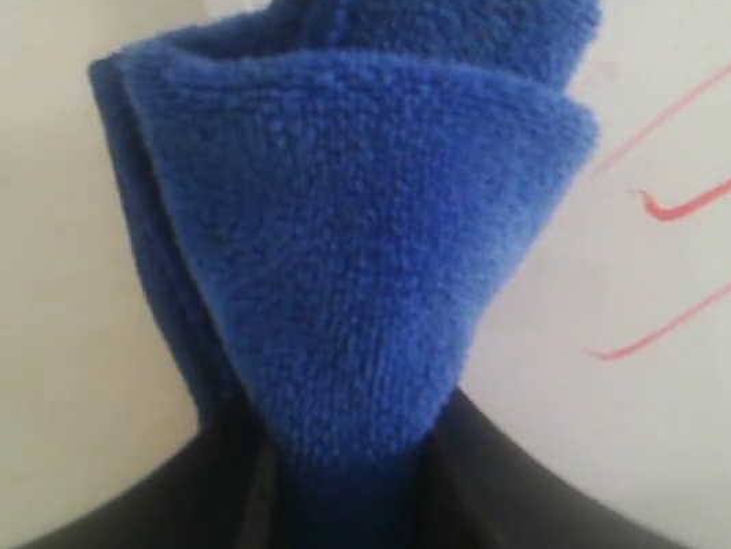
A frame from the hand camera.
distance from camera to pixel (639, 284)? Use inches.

6.4 inches.

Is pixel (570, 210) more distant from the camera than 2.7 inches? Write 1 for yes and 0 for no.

1

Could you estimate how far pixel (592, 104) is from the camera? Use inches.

6.1 inches.

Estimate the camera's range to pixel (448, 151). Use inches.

3.3 inches.

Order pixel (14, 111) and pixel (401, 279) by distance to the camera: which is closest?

Pixel (401, 279).

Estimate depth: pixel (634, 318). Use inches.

6.5 inches.

